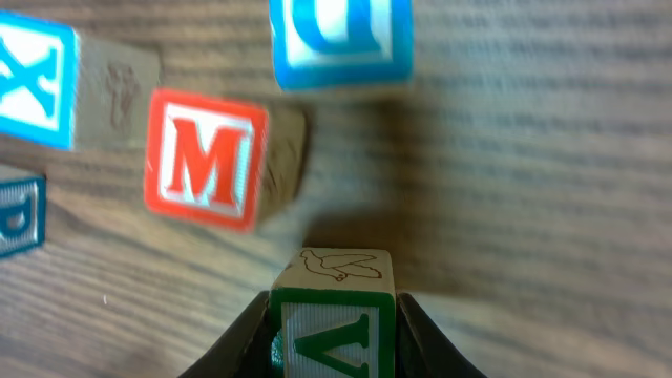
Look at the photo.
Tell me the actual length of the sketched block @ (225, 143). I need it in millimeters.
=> Roughly 41 mm.
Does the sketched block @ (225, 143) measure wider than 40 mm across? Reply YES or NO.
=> NO
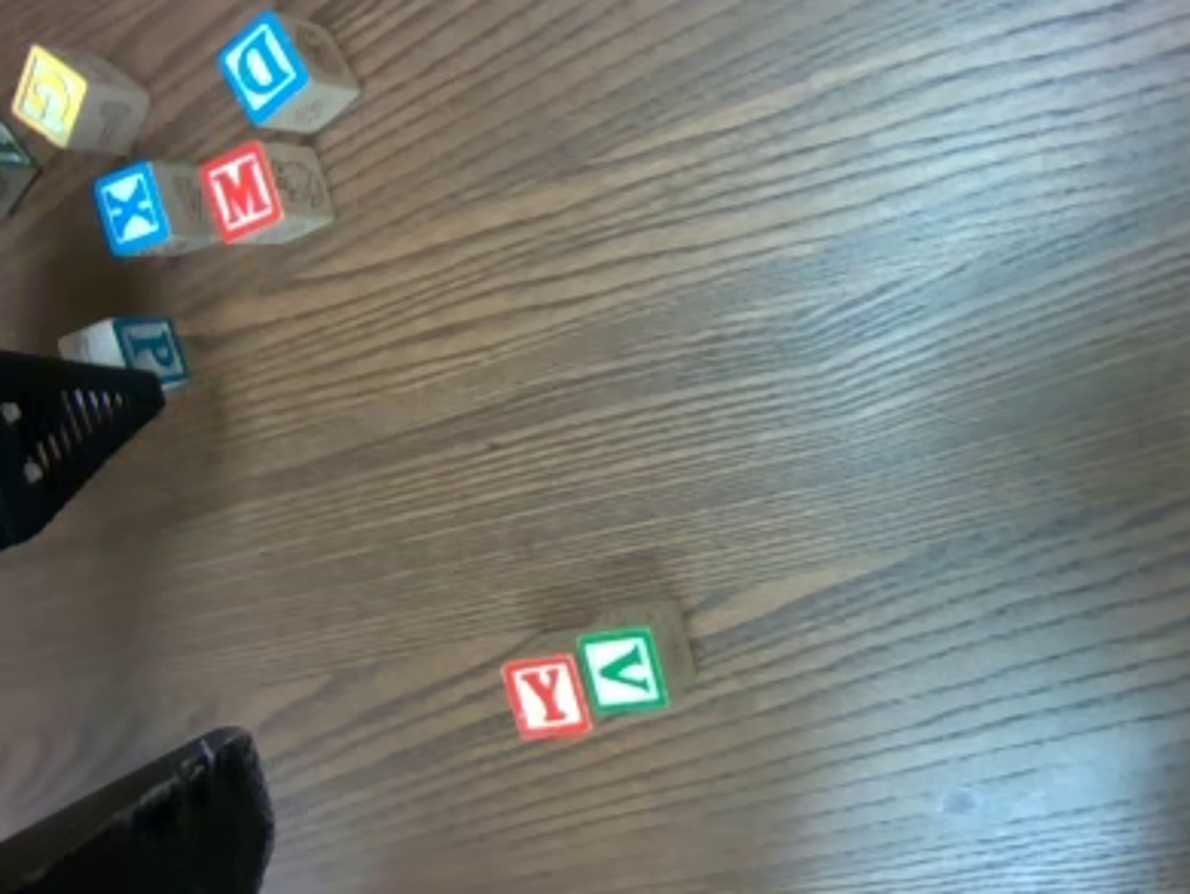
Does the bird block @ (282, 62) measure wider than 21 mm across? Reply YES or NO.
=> YES
